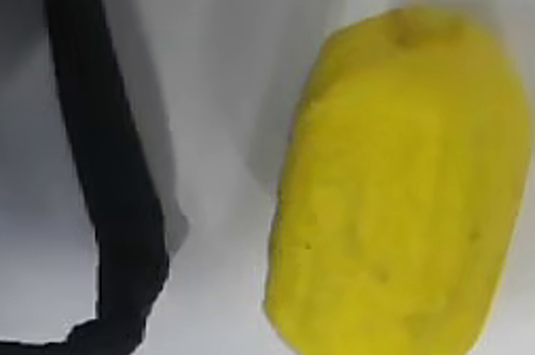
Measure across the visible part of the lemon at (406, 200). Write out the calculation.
Physical size ≈ 4.2 cm
Edges: (283, 170), (513, 227)
Size in pixels = √((513 - 283)² + (227 - 170)²) = 237 px
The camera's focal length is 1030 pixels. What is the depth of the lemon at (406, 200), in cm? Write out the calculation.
Distance = focal length · physical size / size in pixels = 1030 · 4.2 / 237 = 18.3 cm
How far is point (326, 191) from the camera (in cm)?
18.0
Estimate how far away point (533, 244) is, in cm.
21.3
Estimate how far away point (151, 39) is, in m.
0.227
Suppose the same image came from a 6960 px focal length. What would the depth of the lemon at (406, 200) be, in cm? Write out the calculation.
Distance = focal length · physical size / size in pixels = 6960 · 4.2 / 237 = 123.3 cm
